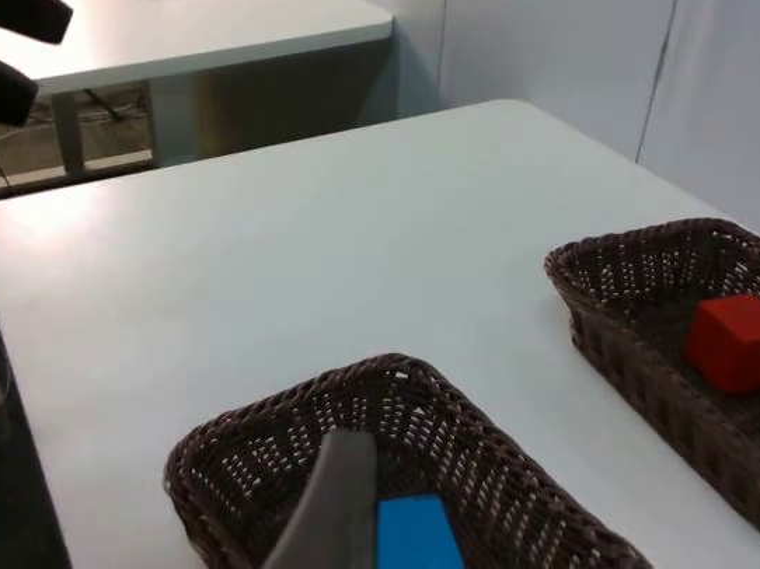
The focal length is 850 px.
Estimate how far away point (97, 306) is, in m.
0.726
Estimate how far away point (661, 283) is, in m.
0.712
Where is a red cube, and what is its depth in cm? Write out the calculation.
Position in the image: (728, 345)
Edges: (727, 297), (727, 393)
Apparent span = 393 - 297 = 96 px
Actual span ≈ 6.9 cm
Distance from the camera = focal length * actual span / apparent span = 850 * 6.9 / 96 = 61.1 cm
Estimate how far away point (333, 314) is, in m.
0.718
